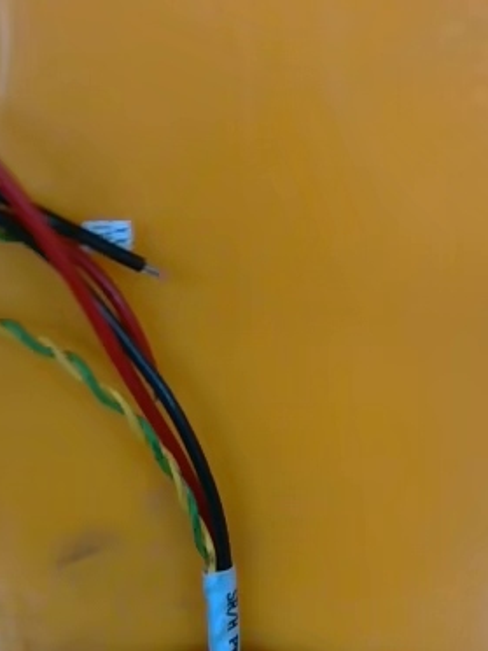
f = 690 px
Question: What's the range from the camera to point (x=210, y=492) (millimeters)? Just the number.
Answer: 91

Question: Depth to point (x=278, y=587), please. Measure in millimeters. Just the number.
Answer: 97

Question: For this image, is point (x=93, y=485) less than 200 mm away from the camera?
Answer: Yes

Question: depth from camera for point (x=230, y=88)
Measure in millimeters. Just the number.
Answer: 83

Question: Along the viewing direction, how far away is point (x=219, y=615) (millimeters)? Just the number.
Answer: 94

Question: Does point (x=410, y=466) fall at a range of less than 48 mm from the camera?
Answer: No

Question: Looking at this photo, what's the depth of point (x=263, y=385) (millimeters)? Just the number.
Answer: 91

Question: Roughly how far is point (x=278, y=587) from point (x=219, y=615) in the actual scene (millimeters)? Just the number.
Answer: 9

